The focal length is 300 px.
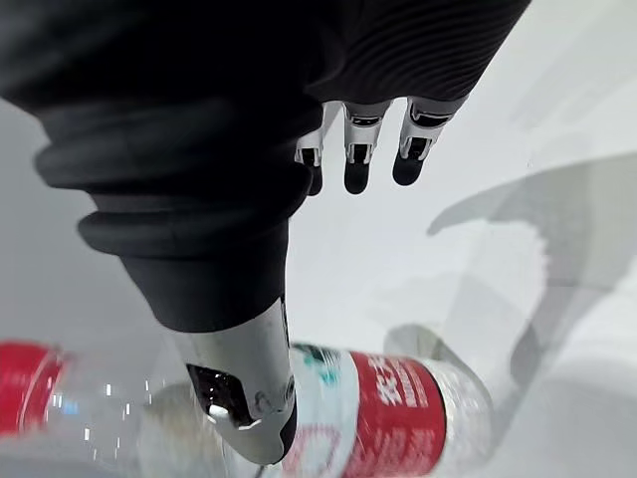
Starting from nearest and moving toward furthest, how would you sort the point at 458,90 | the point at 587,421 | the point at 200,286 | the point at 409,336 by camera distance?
the point at 200,286, the point at 458,90, the point at 587,421, the point at 409,336

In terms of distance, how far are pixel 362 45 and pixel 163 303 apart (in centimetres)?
6.6

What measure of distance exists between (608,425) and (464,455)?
2.42 inches

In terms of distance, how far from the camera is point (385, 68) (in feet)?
0.23

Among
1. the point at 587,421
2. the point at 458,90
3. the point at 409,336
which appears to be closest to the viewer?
the point at 458,90

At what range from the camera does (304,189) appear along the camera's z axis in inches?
2.31

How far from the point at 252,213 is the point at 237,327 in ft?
0.08

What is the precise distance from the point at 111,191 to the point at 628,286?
0.566 ft

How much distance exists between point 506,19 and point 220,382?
0.10 metres

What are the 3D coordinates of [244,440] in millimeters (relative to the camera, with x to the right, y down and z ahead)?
(-17, 50, 79)

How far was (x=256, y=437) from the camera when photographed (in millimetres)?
80

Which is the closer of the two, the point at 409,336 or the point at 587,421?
the point at 587,421

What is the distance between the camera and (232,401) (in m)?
0.07

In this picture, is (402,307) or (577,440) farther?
(402,307)

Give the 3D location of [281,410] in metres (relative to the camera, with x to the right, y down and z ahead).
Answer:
(-0.008, 0.044, 0.081)

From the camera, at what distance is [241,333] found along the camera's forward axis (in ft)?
0.21

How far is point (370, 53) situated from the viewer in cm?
6.4

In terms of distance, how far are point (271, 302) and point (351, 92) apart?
0.185 feet

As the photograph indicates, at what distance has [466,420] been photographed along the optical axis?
0.482 feet

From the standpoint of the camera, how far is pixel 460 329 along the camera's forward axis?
0.18m

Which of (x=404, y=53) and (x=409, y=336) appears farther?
(x=409, y=336)

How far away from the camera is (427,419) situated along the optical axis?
0.461ft

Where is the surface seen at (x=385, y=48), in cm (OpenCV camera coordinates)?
(1.6, -4.3, 6.3)
